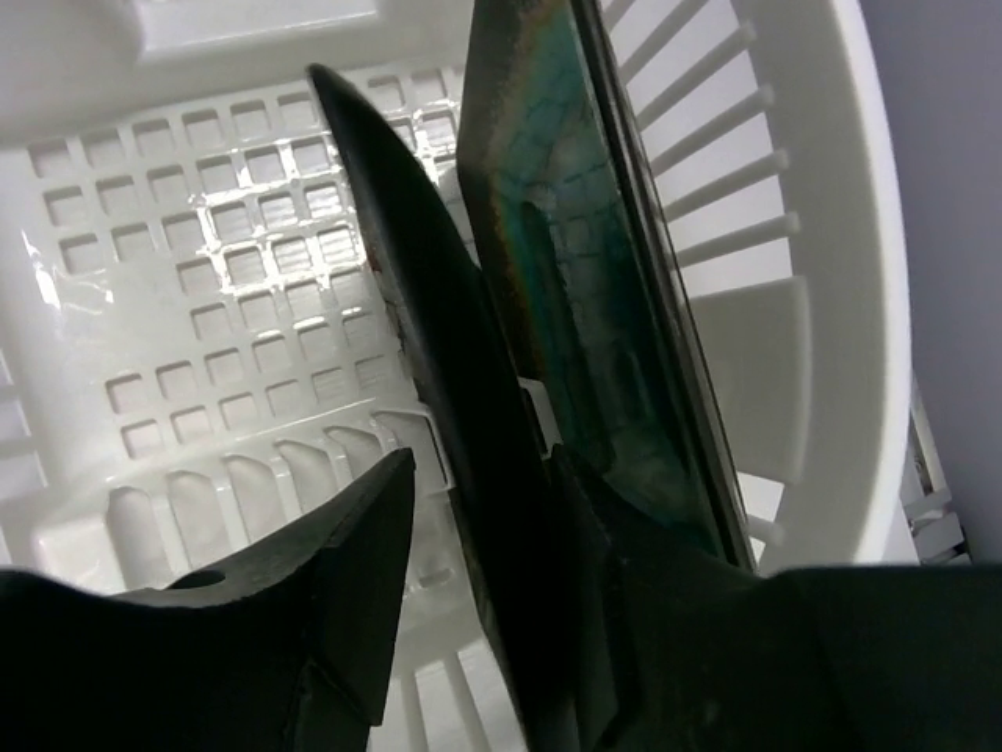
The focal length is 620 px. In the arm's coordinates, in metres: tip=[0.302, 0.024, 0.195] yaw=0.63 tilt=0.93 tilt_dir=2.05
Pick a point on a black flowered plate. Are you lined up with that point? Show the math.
Black flowered plate: pixel (410, 267)
Going straight down, the gripper lands at: (482, 460)
Offset right in the picture ≈ -0.019 m
Offset up in the picture ≈ 0.039 m
Picture right, in the arm's axes = (cos(yaw), sin(yaw)) = (cos(0.63), sin(0.63)) = (0.808, 0.589)
Picture up, in the arm's axes = (-sin(yaw), cos(yaw)) = (-0.589, 0.808)
Move = offset right × picture right + offset up × picture up = -0.019 × (0.808, 0.589) + 0.039 × (-0.589, 0.808) = (-0.038, 0.020) m
New position = tip + move = (0.302, 0.024) + (-0.038, 0.020) = (0.264, 0.044) m
Distance to move = √((-0.038)² + 0.020²) = 0.043 m
Lined up (within 0.02 m)? 0.043 ≥ 0.02, so no
